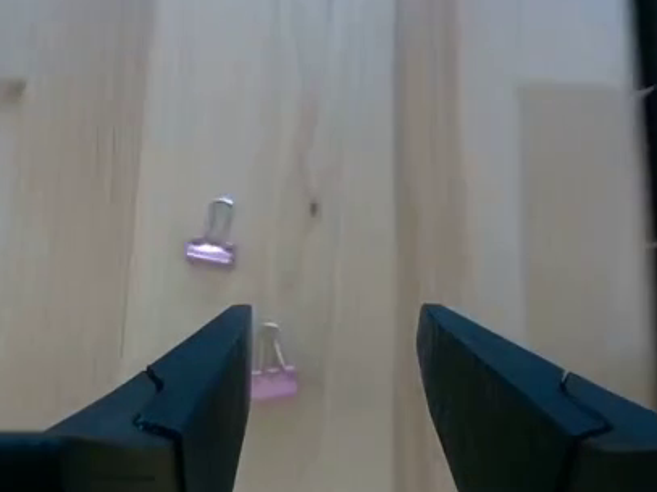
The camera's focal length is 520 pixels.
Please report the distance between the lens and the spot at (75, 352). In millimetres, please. approx. 180 millimetres
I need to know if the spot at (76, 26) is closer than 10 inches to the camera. yes
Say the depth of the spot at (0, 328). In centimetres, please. approx. 17.9 centimetres
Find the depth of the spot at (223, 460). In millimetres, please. approx. 83 millimetres
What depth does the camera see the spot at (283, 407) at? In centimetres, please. approx. 18.6 centimetres
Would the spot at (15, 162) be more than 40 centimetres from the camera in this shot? no
